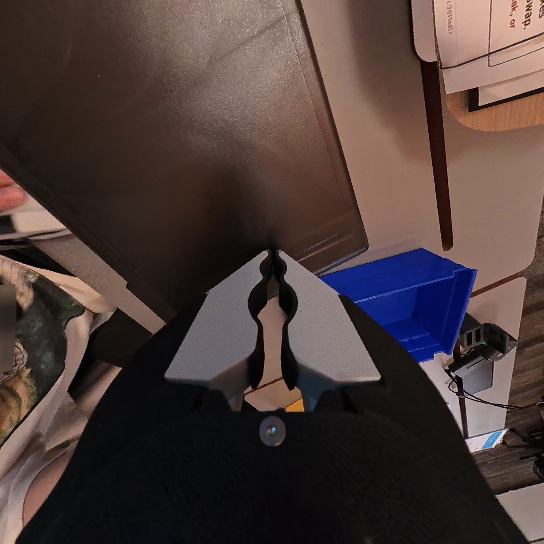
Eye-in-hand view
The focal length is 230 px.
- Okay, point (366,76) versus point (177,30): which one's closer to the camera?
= point (177,30)
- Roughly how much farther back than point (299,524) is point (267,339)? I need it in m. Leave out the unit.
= 0.479
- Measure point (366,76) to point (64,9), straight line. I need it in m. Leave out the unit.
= 0.311
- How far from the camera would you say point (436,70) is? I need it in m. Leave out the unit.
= 0.287
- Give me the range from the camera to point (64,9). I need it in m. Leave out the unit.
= 0.087
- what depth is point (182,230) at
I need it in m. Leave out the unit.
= 0.140
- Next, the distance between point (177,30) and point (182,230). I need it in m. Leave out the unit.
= 0.089
